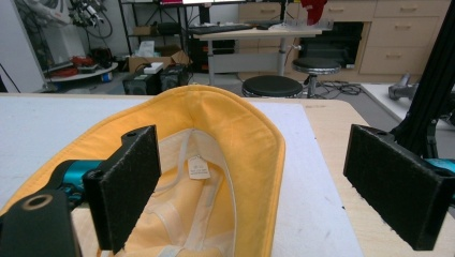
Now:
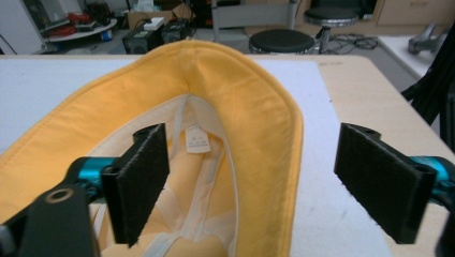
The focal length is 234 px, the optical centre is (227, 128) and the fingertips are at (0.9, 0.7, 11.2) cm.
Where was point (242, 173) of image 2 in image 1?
[239, 187]
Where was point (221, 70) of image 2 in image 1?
[222, 108]
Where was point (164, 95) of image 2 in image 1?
[172, 129]
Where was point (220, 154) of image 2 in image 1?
[218, 181]
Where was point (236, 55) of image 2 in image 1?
[234, 96]
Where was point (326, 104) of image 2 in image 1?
[311, 141]
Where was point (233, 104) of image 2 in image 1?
[231, 135]
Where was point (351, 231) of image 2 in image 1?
[334, 249]
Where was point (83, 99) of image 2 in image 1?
[102, 130]
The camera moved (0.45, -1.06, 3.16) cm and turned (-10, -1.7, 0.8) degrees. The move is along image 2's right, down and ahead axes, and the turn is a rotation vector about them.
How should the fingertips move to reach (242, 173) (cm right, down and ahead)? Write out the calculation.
Same point in image 1: (239, 187)
Lens distortion: small
Corrected for the turn = (239, 187) rotated by (10, 1.7, -0.8) degrees = (246, 145)
Disparity in y = 145 - 173 = -28 px
Pixels from centre = 145 - 128 = 17 px
Depth = (focal length × move down - pixels from centre × move ahead) / disparity = (234 × (-1.06) - 17 × 3.16) / (-28) = (-248.04 - 53.72) / (-28) = -301.76 / (-28) = 10.8 cm
Right of the camera = (x - centre x) × depth / focal length = (242 - 227) × 10.8 / 234 = 0.7 cm
Down from the camera = (y - centre y) × depth / focal length = (173 - 128) × 10.8 / 234 = 2.1 cm
From the fingertips = (right, down, depth) - fingertips = (0.7, 2.1, 10.8) - (0.9, 0.7, 11.2) = (-0.2, 1.4, -0.4) cm
Would closing now pinch that exact spot? maybe
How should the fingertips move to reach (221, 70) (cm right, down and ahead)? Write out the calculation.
Same point in image 1: (222, 108)
Lens distortion: small
Corrected for the turn = (222, 108) rotated by (10, 1.7, -0.8) degrees = (228, 66)
Disparity in x = 228 - 221 = 7 px, too small to triangulate
Depth by eye ≈ 15.5 cm
Right of the camera = (x - centre x) × depth / focal length = (221 - 227) × 15.5 / 234 = -0.4 cm
Down from the camera = (y - centre y) × depth / focal length = (70 - 128) × 15.5 / 234 = -3.8 cm
From the fingertips = (right, down, depth) - fingertips = (-0.4, -3.8, 15.5) - (0.9, 0.7, 11.2) = (-1.3, -4.5, 4.3) cm
Would closing now pinch that exact spot? no
